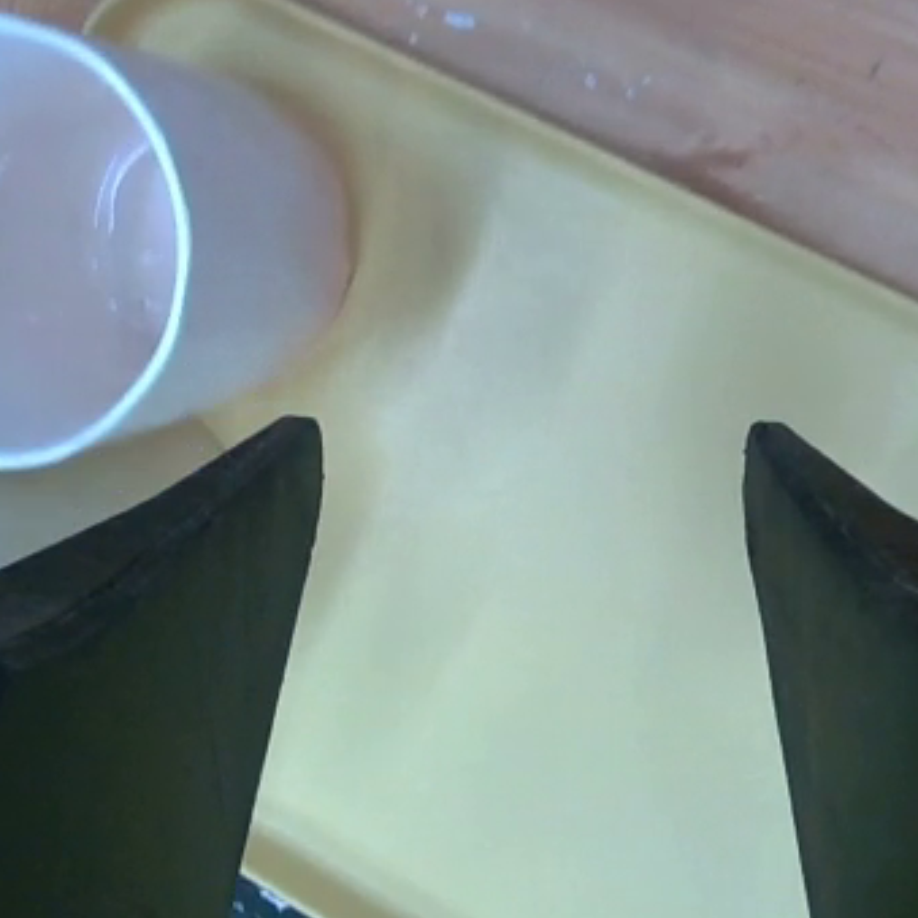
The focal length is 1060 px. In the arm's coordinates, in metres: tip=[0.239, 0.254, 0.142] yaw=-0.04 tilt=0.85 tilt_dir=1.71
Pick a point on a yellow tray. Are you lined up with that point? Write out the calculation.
Yellow tray: at (523, 765)
Spot straight below the gripper: (640, 373)
Error right in the picture ≈ -0.032 m
Error up in the picture ≈ -0.107 m
Picture right, in the arm's axes = (cos(yaw), sin(yaw)) = (cos(-0.04), sin(-0.04)) = (0.999, -0.040)
Picture up, in the arm's axes = (-sin(yaw), cos(yaw)) = (0.040, 0.999)
Move = error right * picture right + error up * picture up = -0.032 * (0.999, -0.040) + (-0.107) * (0.040, 0.999) = (-0.036, -0.106) m
New position = tip + move = (0.239, 0.254) + (-0.036, -0.106) = (0.203, 0.148) m
Length of the move = sqrt((-0.036)^2 + (-0.106)^2) = 0.112 m
Lined up (within 0.02 m)? 0.112 >= 0.02, so no
